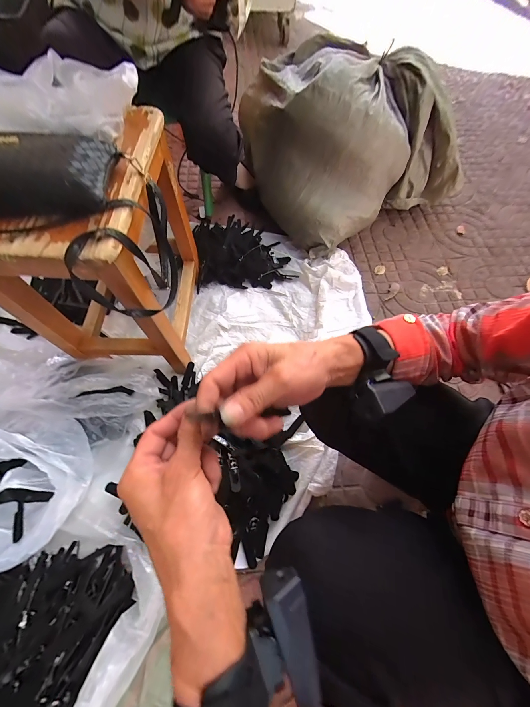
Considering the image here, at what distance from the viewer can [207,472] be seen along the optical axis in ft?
0.676

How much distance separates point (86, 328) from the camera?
591 millimetres

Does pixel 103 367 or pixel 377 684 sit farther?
pixel 103 367

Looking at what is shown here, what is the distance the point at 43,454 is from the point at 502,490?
2.089 feet

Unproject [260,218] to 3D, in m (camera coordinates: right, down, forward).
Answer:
(-0.016, -0.472, 0.923)

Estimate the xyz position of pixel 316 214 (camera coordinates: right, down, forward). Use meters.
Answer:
(0.139, -0.377, 0.712)

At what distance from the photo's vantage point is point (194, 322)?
2.309 feet

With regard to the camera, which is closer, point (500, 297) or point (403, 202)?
point (500, 297)

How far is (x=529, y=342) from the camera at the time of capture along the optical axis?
9.16 inches

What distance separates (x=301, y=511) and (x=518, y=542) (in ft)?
1.179

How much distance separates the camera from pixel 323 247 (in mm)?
775

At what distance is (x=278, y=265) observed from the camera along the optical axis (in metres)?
0.788

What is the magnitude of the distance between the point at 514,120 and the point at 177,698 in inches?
97.77

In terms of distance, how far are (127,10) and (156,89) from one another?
0.389 ft

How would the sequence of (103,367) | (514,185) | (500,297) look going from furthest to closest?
1. (514,185)
2. (500,297)
3. (103,367)

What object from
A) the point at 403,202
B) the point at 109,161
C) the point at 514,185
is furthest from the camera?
the point at 514,185

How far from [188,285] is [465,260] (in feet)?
2.940

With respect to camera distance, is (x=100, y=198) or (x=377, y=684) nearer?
(x=377, y=684)

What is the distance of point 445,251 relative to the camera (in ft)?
2.904

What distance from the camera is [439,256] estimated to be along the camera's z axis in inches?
34.32

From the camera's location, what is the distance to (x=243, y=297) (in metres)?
0.727

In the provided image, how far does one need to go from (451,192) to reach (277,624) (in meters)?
1.297

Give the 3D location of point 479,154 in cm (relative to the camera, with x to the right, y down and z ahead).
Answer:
(99.4, -92.3, 122.0)
